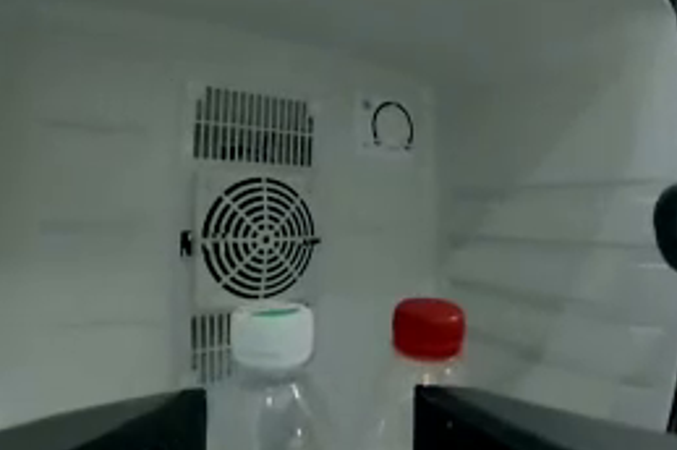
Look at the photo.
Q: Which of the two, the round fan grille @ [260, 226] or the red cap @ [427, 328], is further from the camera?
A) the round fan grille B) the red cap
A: A
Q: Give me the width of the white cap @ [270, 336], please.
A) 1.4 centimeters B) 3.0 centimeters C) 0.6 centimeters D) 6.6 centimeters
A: B
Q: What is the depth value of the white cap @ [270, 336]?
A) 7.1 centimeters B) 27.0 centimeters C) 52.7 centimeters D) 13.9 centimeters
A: D
